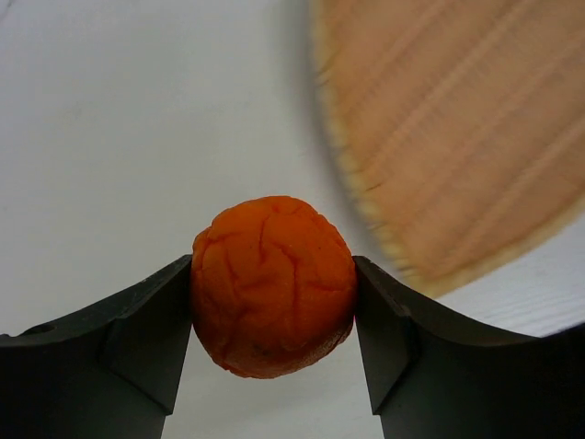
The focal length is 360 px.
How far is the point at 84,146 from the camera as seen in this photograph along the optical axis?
26.9 centimetres

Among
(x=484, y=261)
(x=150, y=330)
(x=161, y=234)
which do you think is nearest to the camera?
(x=150, y=330)

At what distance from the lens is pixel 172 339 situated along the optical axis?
114 mm

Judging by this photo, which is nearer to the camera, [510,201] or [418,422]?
[418,422]

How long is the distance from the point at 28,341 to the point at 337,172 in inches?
8.40

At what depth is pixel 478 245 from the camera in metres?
0.23

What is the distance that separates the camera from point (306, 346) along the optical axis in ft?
0.35

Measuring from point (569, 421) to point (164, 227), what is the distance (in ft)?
0.84

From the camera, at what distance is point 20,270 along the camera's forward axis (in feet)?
0.90

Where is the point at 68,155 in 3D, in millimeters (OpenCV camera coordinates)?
(-172, -49, 270)

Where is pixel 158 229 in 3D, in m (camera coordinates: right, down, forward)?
(-0.099, 0.008, 0.264)

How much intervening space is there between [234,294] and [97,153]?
0.22 metres

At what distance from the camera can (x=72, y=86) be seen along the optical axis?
0.883ft

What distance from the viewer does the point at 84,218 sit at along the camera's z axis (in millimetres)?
269

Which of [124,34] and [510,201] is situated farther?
[124,34]

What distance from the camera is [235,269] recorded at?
106 mm

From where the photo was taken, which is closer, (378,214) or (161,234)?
(378,214)

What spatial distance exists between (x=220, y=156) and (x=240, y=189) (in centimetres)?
2.8

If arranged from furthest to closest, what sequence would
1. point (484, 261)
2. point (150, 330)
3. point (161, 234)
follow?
point (161, 234), point (484, 261), point (150, 330)

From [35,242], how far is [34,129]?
88 mm

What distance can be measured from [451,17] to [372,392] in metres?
0.23

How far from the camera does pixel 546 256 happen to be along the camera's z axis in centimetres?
24.1

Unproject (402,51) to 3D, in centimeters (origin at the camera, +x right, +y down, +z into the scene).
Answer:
(7.0, -10.7, 23.1)
